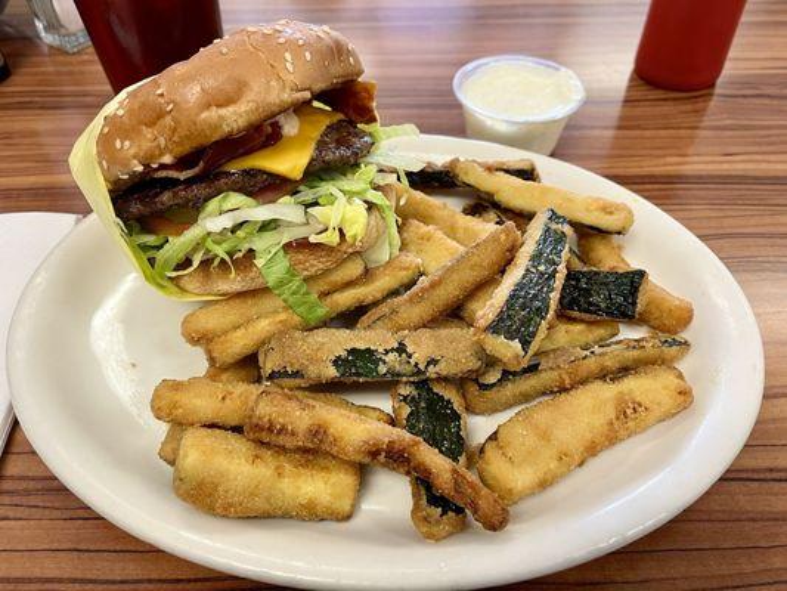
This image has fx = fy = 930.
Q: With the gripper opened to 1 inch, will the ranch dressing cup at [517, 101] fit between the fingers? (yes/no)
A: no
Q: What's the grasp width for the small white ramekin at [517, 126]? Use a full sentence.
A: The small white ramekin at [517, 126] is approximately 2.4 inches in width.
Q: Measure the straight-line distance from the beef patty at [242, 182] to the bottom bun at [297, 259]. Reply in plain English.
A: Straight-line distance, the beef patty at [242, 182] to the bottom bun at [297, 259]: 1.5 inches.
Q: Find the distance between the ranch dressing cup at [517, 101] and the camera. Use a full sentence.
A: The distance from the camera to the ranch dressing cup at [517, 101] is 19.6 inches.
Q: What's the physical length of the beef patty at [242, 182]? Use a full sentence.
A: The estimated length of the beef patty at [242, 182] is 4.3 inches.
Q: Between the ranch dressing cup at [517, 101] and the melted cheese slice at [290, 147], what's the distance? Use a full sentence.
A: The real-world distance between the ranch dressing cup at [517, 101] and the melted cheese slice at [290, 147] is approximately 6.3 inches.
